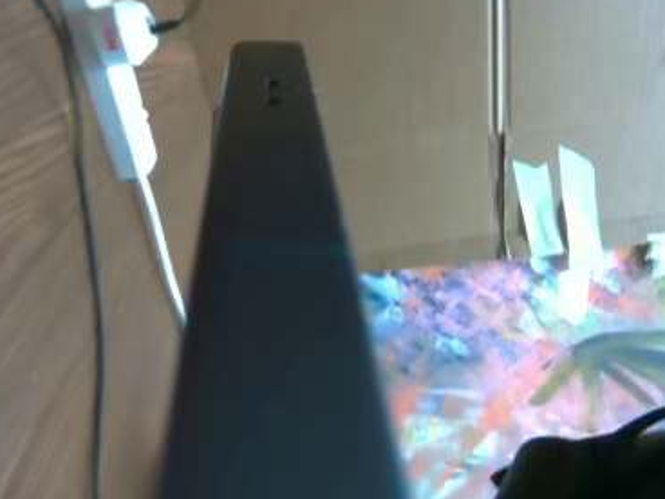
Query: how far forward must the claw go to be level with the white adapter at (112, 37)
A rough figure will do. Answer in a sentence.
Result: Ignoring sideways offset, the white adapter at (112, 37) is ahead of the fingertips along the approach axis by 43 centimetres.
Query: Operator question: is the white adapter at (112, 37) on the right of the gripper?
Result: Nope
